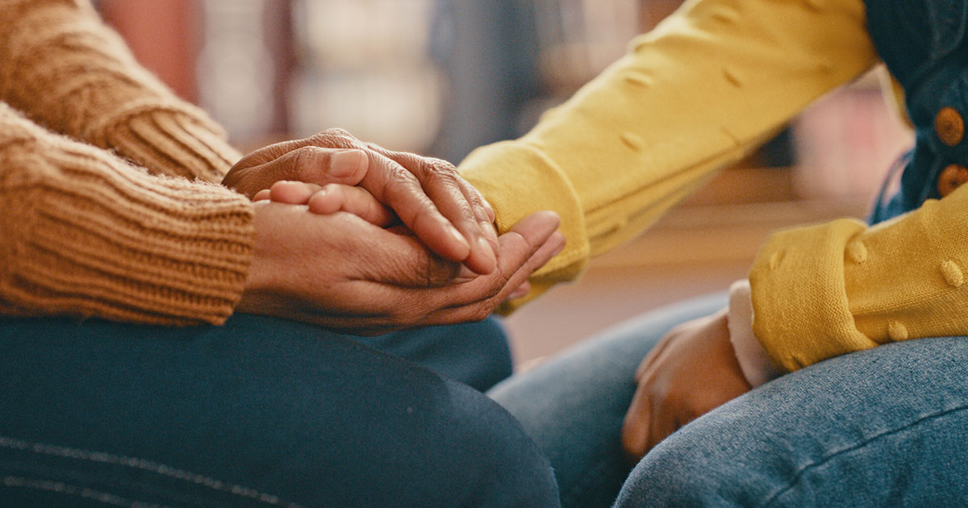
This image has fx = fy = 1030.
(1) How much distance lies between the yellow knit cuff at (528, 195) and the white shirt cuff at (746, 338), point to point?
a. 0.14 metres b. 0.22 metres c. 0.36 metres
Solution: a
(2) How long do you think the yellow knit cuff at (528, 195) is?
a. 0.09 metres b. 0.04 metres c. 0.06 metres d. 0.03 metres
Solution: a
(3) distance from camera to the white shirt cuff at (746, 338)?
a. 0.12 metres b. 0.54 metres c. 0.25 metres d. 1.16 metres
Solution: b
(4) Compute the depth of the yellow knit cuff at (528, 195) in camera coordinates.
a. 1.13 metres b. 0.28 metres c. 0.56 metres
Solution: c
